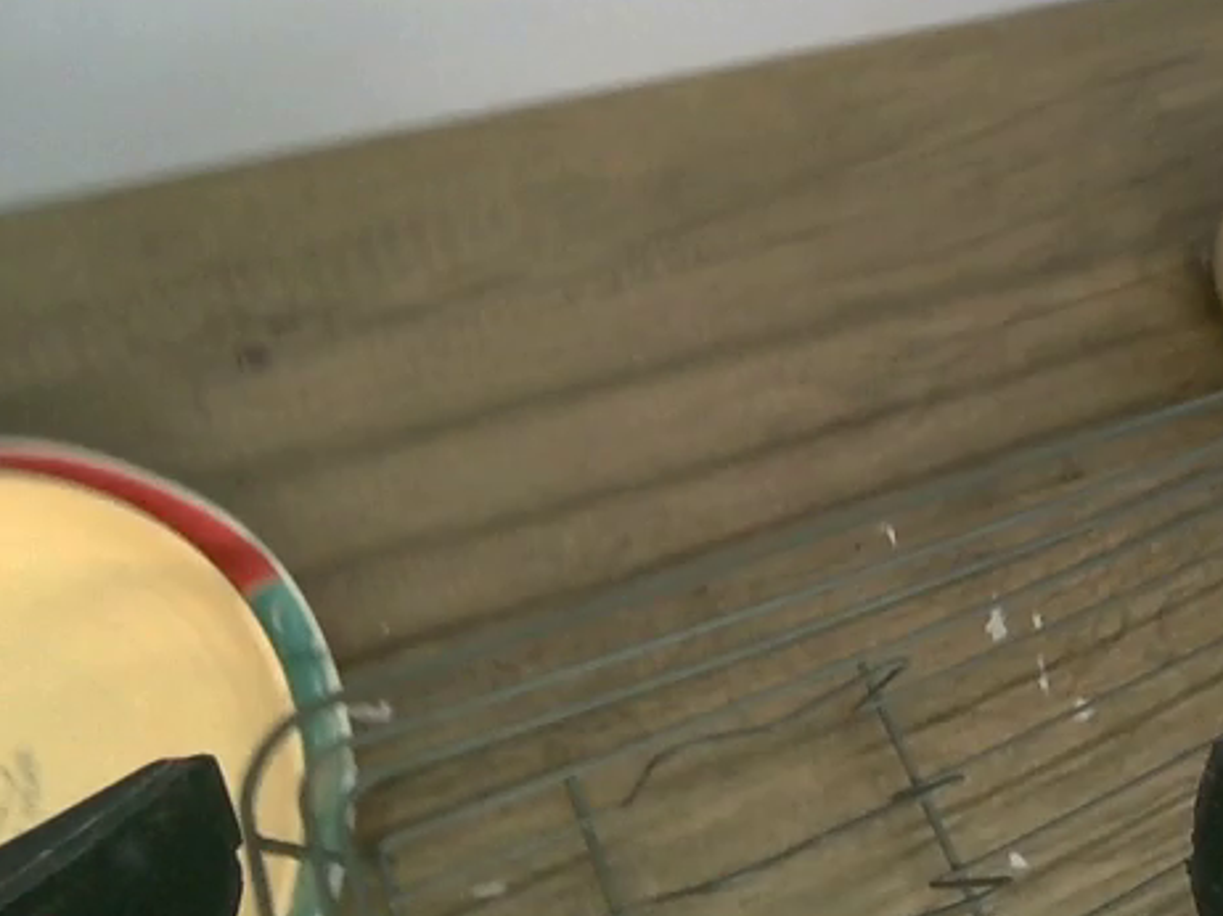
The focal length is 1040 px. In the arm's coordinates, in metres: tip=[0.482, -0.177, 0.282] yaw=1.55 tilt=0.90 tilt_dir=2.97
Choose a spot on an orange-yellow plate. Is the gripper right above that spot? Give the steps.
Orange-yellow plate: pixel (9, 771)
Spot straight below the gripper: (561, 902)
Gap right in the image ≈ -0.160 m
Gap up in the image ≈ 0.032 m
Image right, in the arm's axes = (cos(yaw), sin(yaw)) = (cos(1.55), sin(1.55)) = (0.021, 1.000)
Image up, in the arm's axes = (-sin(yaw), cos(yaw)) = (-1.000, 0.021)
Move = gap right * image right + gap up * image up = -0.160 * (0.021, 1.000) + 0.032 * (-1.000, 0.021) = (-0.035, -0.159) m
Goal = tip + move = (0.482, -0.177) + (-0.035, -0.159) = (0.447, -0.336) m
Length of the move = sqrt((-0.035)^2 + (-0.159)^2) = 0.163 m
Lined up (within 0.02 m)? 0.163 >= 0.02, so no
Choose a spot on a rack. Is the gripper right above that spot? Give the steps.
Rack: pixel (1015, 639)
Spot straight below the gripper: (561, 902)
Gap right in the image ≈ 0.168 m
Gap up in the image ≈ 0.094 m
Image right, in the arm's axes = (cos(yaw), sin(yaw)) = (cos(1.55), sin(1.55)) = (0.021, 1.000)
Image up, in the arm's axes = (-sin(yaw), cos(yaw)) = (-1.000, 0.021)
Move = gap right * image right + gap up * image up = 0.168 * (0.021, 1.000) + 0.094 * (-1.000, 0.021) = (-0.090, 0.170) m
Goal = tip + move = (0.482, -0.177) + (-0.090, 0.170) = (0.392, -0.007) m
Length of the move = sqrt((-0.090)^2 + 0.170^2) = 0.192 m
Lined up (within 0.02 m)? 0.192 >= 0.02, so no
